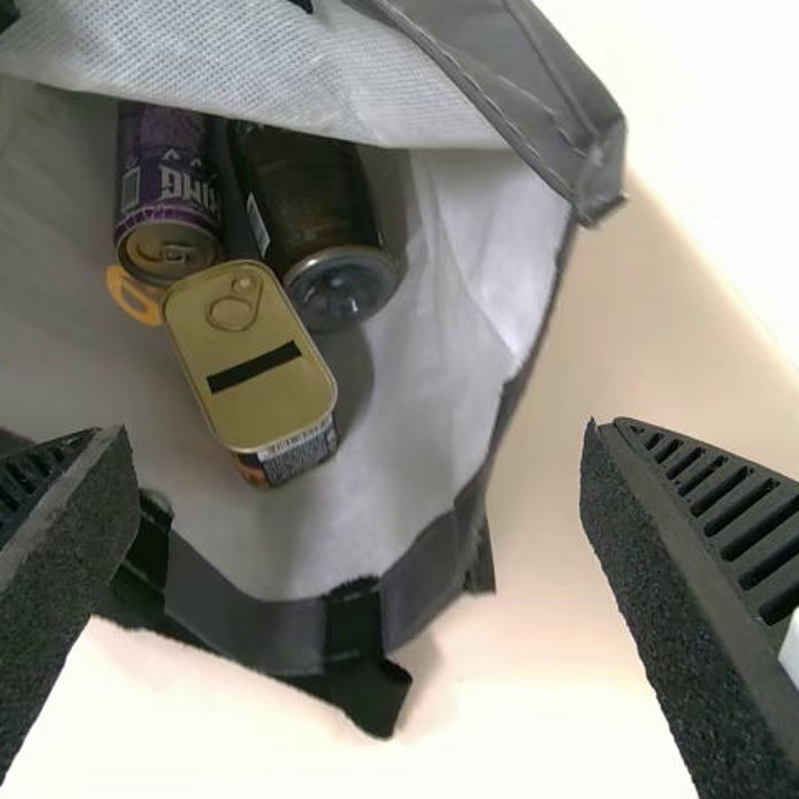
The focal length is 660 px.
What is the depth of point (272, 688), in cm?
27.0
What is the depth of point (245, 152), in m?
0.33
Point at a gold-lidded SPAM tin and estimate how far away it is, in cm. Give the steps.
Pixel: (262, 382)
Edges: (207, 272), (306, 470)
Apparent size = √((306 - 207)² + (470 - 272)²) = 221 px
Physical size ≈ 10.5 cm
Distance = focal length · physical size / apparent size = 660 · 10.5 / 221 = 31.4 cm
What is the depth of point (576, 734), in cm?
26.2
